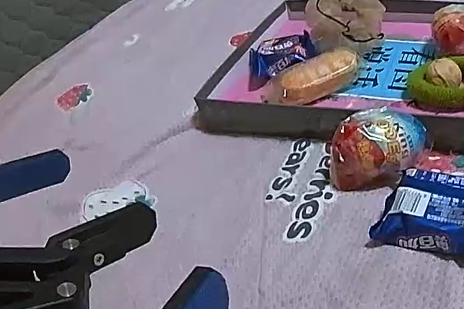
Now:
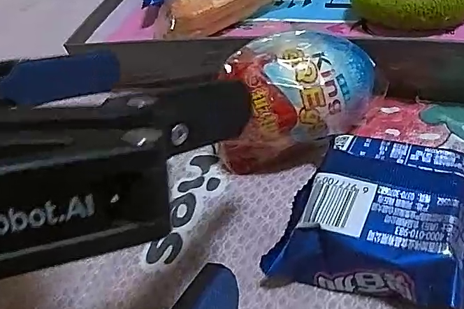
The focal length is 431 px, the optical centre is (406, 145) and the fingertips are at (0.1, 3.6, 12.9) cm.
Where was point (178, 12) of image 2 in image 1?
[288, 86]
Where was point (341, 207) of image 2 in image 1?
[413, 203]
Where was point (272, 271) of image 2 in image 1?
[374, 236]
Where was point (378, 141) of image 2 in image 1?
[430, 172]
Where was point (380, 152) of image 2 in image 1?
[431, 178]
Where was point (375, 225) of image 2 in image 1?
[430, 211]
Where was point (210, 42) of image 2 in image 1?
[314, 109]
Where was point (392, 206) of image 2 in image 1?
[439, 203]
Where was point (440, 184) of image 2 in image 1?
[463, 194]
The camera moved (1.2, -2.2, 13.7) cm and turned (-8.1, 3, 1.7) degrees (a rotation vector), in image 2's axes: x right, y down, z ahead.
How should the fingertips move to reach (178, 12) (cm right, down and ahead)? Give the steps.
Match in image 1: (288, 86)
Lens distortion: too large to triangulate
Depth by eye ≈ 23.8 cm
Right of the camera ≈ -14.6 cm
Down from the camera ≈ -8.5 cm
Offset = (right, down, depth) − fingertips = (-14.6, -8.5, 23.8) − (0.1, 3.6, 12.9) = (-14.7, -12.1, 10.9) cm
Between the fingers? no
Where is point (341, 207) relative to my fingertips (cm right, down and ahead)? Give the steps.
Match in image 1: (413, 203)
Lens distortion: small
Without the rotation = (413, 203) rotated by (8.1, -3, -1.7) degrees = (391, 142)
Disparity in y = 142 − 207 = -65 px
Pixels from centre = 142 − 145 = -3 px
Depth = (focal length × move down − pixels from centre × move ahead) / disparity = (431 × (-2.2) − (-3) × 13.7) / (-65) = (-948.2 − (-41.1)) / (-65) = -907.1 / (-65) = 14.0 cm
Right of the camera = (x − centre x) × depth / focal length = (341 − 406) × 14.0 / 431 = -2.1 cm
Down from the camera = (y − centre y) × depth / focal length = (207 − 145) × 14.0 / 431 = 2.0 cm
Offset = (right, down, depth) − fingertips = (-2.1, 2.0, 14.0) − (0.1, 3.6, 12.9) = (-2.2, -1.6, 1.1) cm
Between the fingers? maybe
